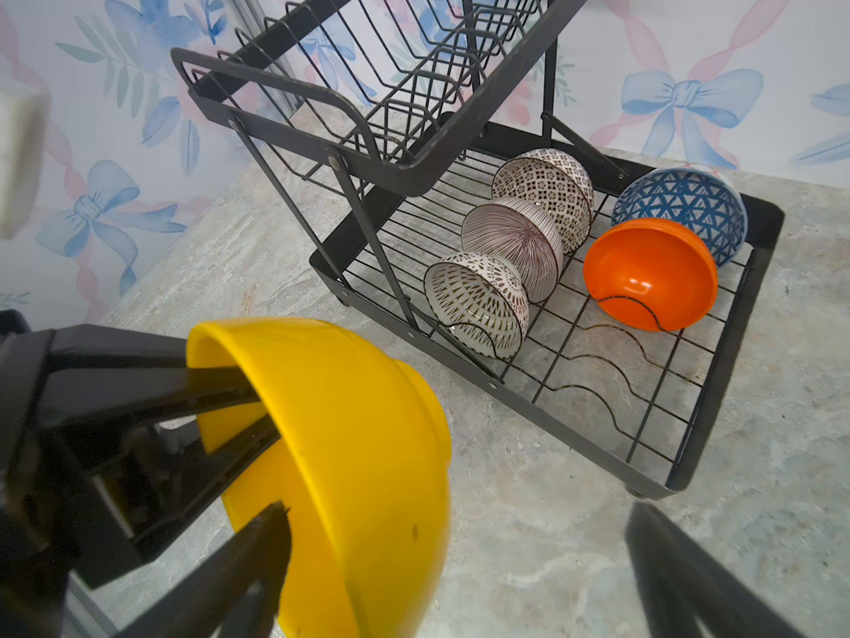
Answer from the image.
Query: in the frame, does the black-and-white patterned bowl at pixel (509, 229) sit left or right of the blue bowl at pixel (686, 193)? Answer in JSON.
Result: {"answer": "left"}
Query: Should the gripper move up or down in the image if it needs to get closer to the blue bowl at pixel (686, 193)? Answer in JSON.
Result: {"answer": "up"}
